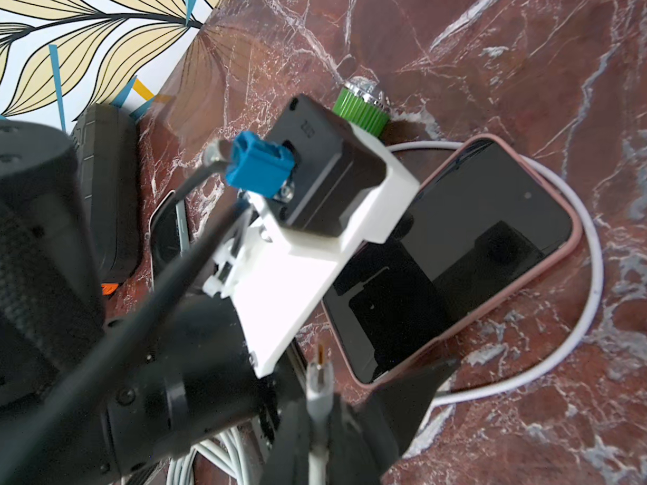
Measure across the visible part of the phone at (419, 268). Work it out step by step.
Actual span ≈ 15.0 cm
Endpoints: (333, 332), (542, 179)
Apparent span = sqrt((542 - 333)^2 + (332 - 179)^2) = 259 px
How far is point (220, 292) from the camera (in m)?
0.161
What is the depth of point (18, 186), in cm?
8.4
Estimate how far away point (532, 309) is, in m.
0.177
